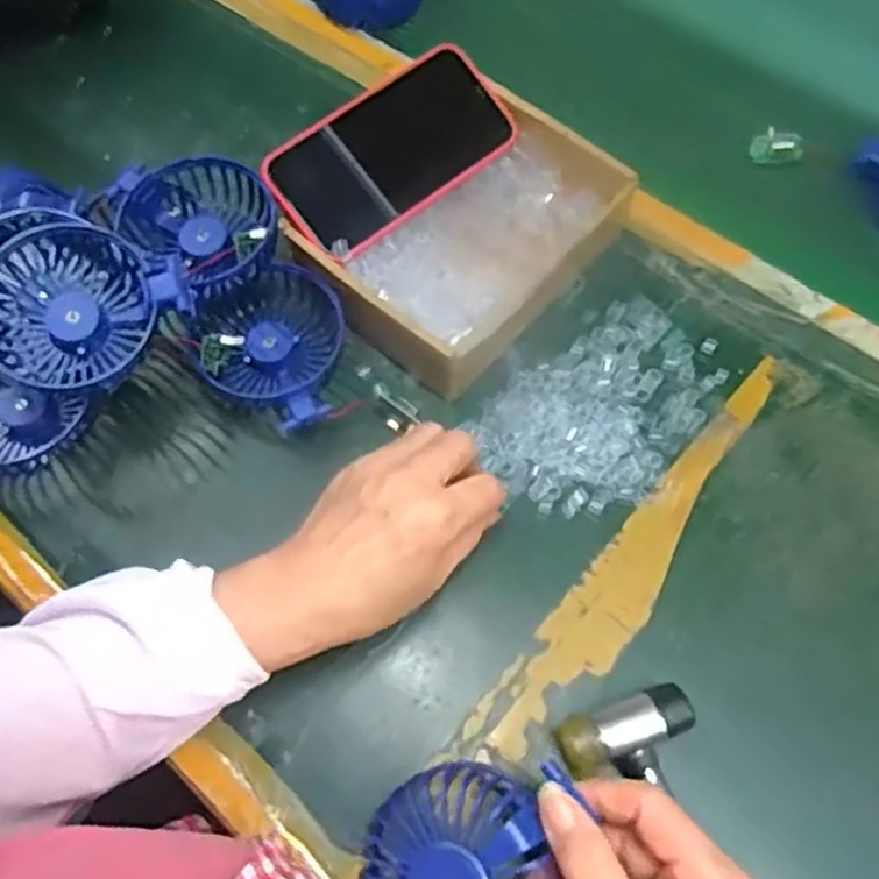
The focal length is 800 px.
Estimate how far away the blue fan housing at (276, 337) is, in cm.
48.3
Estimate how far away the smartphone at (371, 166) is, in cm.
49.2
